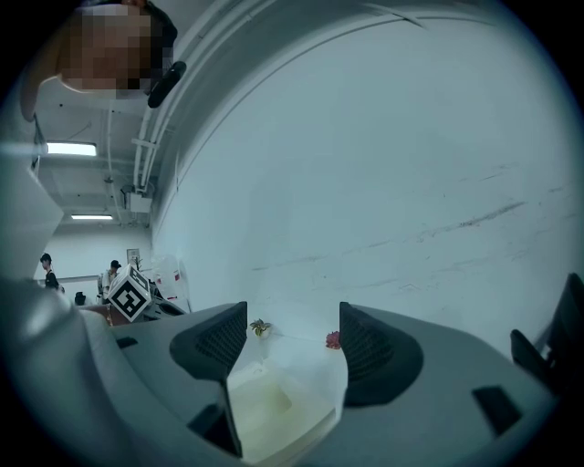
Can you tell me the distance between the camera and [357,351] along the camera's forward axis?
0.06 meters

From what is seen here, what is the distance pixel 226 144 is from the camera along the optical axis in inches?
28.97

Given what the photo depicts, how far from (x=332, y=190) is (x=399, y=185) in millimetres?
189

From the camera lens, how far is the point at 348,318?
0.08 meters

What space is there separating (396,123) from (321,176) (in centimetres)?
28.9

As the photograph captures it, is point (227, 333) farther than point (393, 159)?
No

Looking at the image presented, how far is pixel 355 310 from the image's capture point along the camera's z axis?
0.08 meters

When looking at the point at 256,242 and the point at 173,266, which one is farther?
the point at 173,266

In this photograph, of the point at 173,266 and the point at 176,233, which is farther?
the point at 176,233

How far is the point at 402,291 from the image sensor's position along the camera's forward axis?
291 mm

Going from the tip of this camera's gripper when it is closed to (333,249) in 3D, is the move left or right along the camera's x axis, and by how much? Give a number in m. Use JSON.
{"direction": "right", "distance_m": 0.131}

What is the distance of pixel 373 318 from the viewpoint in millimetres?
61

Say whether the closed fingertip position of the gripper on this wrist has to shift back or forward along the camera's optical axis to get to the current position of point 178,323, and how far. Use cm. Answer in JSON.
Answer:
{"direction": "back", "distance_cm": 5.5}

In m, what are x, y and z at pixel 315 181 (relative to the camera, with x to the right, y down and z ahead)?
(0.076, -0.175, 0.431)

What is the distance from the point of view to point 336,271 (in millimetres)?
396

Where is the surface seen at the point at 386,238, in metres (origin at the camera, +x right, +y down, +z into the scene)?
(0.248, 0.011, 0.321)

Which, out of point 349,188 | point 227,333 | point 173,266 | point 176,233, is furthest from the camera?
point 176,233

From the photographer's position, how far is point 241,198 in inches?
25.00

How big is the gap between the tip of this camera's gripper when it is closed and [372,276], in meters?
0.33

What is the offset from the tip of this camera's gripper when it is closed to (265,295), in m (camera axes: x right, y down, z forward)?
(-0.104, 0.210, 0.447)

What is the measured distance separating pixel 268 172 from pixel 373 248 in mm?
477

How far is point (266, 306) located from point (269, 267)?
0.18 metres

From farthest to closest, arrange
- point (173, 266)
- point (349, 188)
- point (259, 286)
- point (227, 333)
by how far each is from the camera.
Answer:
point (173, 266), point (259, 286), point (349, 188), point (227, 333)

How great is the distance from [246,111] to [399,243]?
993 mm

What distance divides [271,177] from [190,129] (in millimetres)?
1781

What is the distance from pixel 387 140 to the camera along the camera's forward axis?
30.3 cm

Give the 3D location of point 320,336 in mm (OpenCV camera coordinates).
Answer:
(101, 359, 416)
